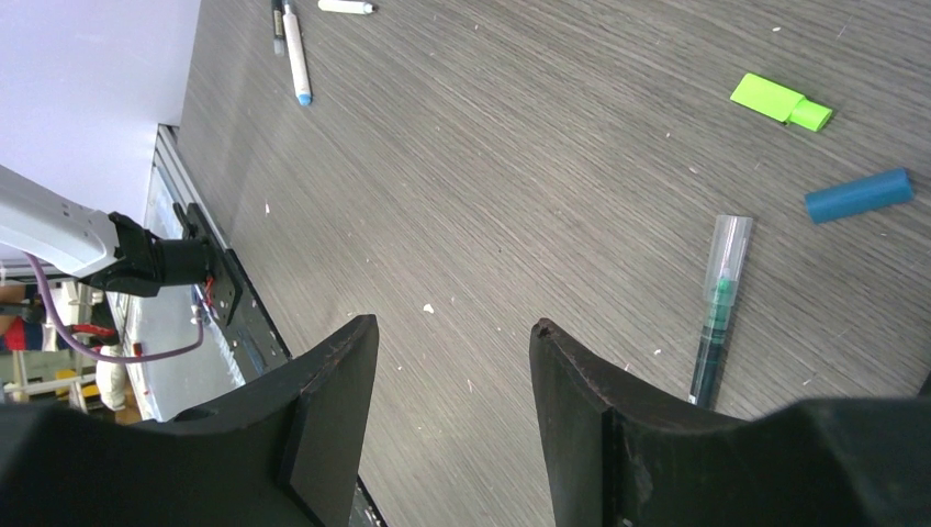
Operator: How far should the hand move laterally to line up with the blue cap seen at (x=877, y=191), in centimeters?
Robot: Maybe 15.8 centimeters right.
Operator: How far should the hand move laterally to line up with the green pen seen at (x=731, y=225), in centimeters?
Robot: Maybe 12.4 centimeters right.
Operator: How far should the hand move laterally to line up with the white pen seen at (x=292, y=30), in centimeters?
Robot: Maybe 15.9 centimeters left.
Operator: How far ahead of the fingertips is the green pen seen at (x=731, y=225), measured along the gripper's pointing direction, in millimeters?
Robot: 67 millimeters.
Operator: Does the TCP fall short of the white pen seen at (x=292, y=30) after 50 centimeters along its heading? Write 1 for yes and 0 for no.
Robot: 0
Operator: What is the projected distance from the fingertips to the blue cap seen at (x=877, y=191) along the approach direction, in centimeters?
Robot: About 5.1 centimeters, forward only.
